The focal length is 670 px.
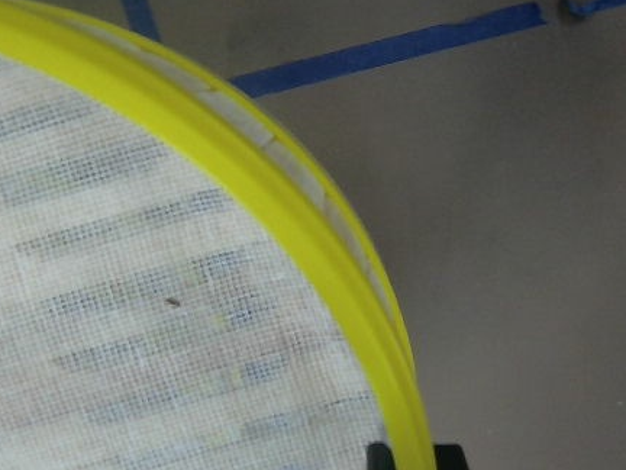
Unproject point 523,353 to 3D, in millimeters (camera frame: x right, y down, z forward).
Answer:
(100, 56, 311)

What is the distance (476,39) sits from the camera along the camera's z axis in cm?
26.6

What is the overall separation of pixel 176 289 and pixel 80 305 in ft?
0.079

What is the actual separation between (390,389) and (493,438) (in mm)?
230

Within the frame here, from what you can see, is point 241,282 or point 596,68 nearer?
point 241,282

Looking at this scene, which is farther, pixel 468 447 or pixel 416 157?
pixel 468 447

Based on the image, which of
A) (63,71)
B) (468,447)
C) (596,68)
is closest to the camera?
(63,71)

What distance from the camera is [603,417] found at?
32.2cm

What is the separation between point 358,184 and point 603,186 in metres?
0.107

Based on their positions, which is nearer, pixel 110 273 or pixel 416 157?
pixel 110 273

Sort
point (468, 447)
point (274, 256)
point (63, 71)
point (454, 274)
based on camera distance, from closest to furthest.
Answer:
point (63, 71) < point (274, 256) < point (454, 274) < point (468, 447)

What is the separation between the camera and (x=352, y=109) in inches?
10.89

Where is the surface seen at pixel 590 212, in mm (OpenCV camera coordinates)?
(123, -10, 288)

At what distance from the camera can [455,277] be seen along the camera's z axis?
0.300 meters

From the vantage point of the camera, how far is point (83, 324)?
16.7 cm

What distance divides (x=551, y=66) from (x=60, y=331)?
209 millimetres

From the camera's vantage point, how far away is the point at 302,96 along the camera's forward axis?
10.85 inches

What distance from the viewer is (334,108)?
277mm

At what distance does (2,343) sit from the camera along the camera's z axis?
0.172 meters

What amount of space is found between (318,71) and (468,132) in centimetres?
6.8

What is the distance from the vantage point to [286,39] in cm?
26.9

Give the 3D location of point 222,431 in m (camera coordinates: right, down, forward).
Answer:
(-0.023, 0.049, 0.171)

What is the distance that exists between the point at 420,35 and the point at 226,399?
0.168 m
